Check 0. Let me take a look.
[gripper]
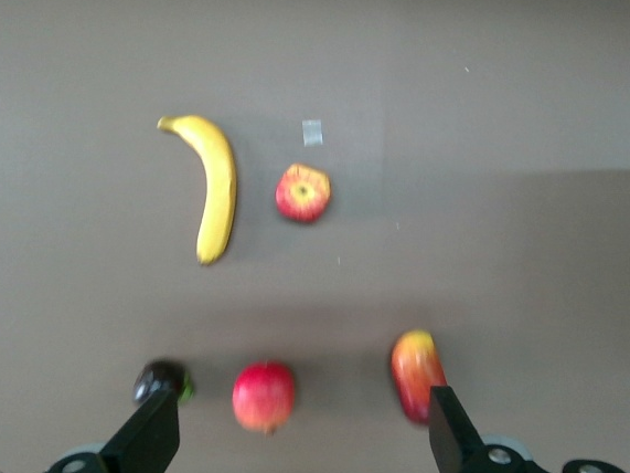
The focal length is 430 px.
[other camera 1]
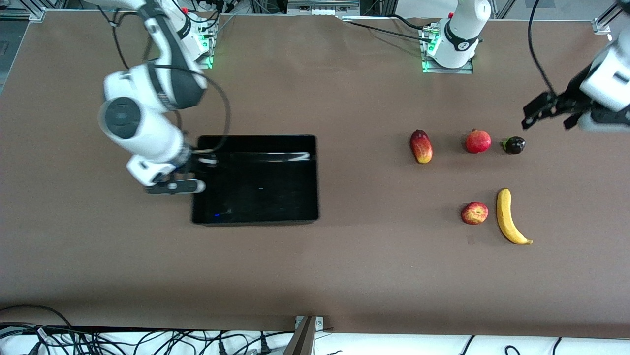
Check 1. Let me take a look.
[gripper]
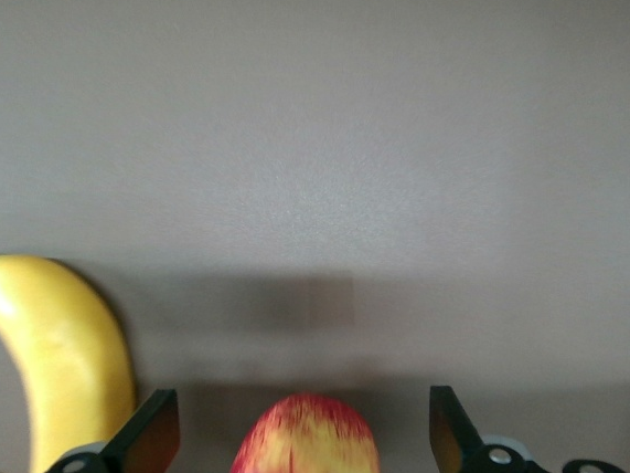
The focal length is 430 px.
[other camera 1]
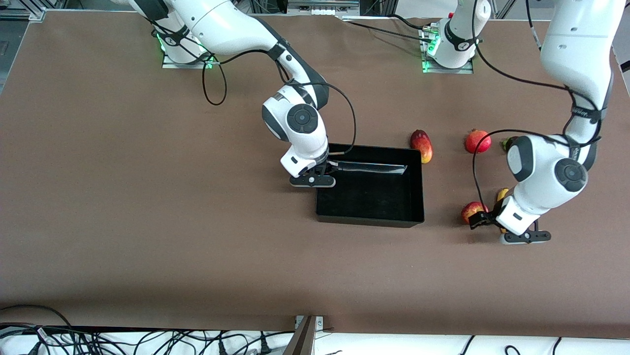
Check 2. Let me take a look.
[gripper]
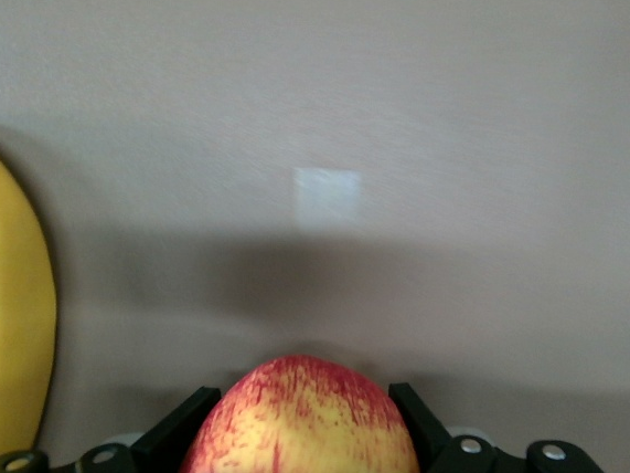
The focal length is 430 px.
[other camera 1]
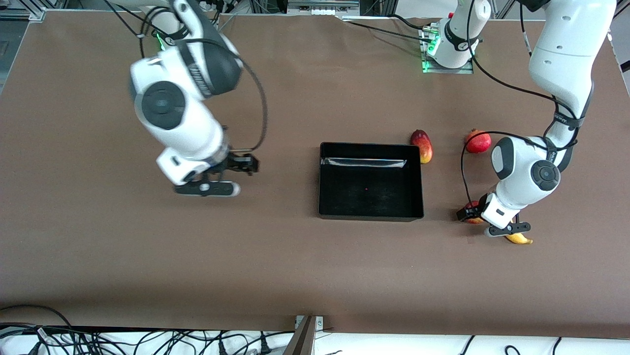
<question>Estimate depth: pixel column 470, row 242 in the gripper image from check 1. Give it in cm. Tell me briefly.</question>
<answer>Close to 22 cm.</answer>
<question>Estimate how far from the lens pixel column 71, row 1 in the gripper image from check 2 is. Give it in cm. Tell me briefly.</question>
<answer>It's about 16 cm away.</answer>
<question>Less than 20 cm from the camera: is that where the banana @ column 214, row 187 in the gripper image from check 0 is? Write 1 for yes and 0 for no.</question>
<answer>0</answer>
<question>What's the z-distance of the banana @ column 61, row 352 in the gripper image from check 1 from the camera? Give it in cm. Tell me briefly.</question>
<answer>19 cm.</answer>
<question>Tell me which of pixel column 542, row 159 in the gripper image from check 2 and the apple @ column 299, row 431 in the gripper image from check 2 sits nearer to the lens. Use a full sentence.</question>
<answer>It looks like the apple @ column 299, row 431 in the gripper image from check 2 is nearer.</answer>
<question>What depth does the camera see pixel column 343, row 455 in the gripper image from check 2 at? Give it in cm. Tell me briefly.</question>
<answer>It's 10 cm away.</answer>
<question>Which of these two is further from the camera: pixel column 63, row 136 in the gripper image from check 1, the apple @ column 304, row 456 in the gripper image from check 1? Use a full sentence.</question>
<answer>I'd go with pixel column 63, row 136 in the gripper image from check 1.</answer>
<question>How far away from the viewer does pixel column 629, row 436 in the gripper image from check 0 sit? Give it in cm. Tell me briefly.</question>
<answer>57 cm.</answer>
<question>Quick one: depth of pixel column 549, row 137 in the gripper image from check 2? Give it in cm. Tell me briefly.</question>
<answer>I'd say 16 cm.</answer>
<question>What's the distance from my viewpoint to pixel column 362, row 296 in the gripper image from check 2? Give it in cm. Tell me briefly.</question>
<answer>Its depth is about 17 cm.</answer>
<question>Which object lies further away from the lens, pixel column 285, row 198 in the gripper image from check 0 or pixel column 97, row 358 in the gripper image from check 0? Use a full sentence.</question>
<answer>The more distant is pixel column 97, row 358 in the gripper image from check 0.</answer>
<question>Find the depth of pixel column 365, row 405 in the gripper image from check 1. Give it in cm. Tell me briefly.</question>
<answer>Around 22 cm.</answer>
